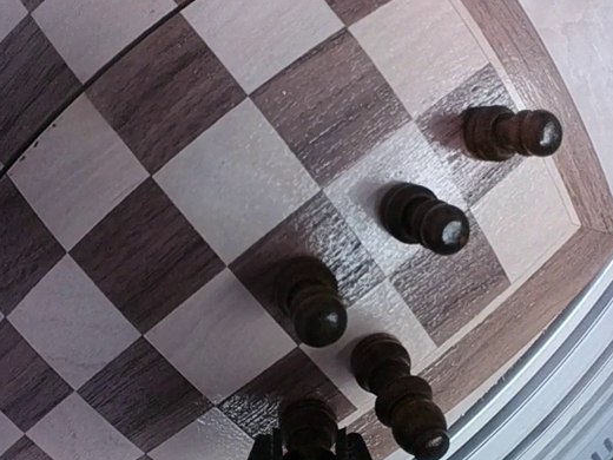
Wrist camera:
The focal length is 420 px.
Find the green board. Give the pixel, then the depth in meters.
I can't spot any green board.
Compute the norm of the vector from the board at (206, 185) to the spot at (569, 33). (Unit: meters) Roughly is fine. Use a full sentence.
The estimated distance from the spot at (569, 33) to the board at (206, 185) is 0.15 m.
